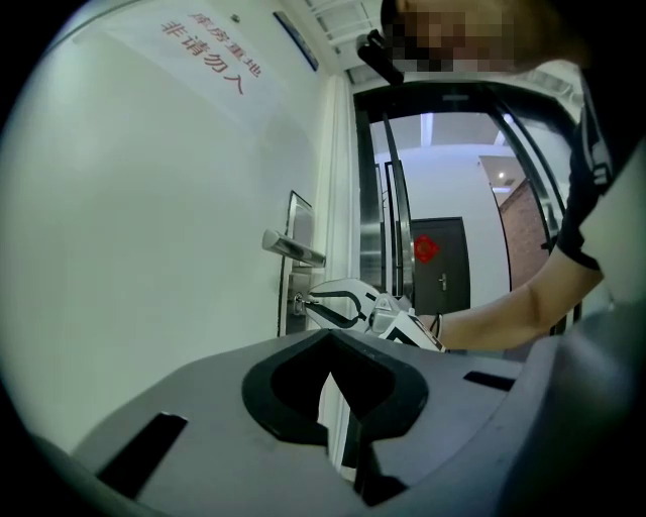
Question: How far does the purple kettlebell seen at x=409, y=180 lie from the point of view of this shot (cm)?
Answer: I can't see the purple kettlebell here.

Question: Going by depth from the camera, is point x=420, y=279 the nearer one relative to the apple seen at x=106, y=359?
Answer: No apple in view, so I can't say.

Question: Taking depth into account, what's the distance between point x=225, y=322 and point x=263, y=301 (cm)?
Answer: Around 6.2 cm

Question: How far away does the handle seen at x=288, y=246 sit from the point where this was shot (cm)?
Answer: Around 15.7 cm

